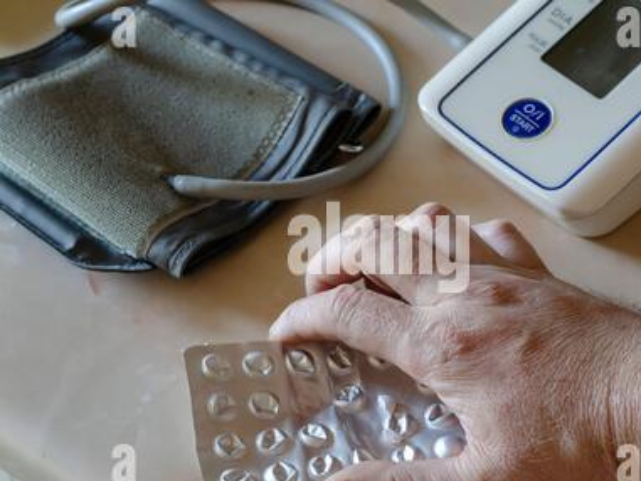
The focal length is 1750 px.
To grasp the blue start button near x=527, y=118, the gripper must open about 20 mm.
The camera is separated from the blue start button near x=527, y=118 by 673 mm.
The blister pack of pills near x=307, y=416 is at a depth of 629 mm.
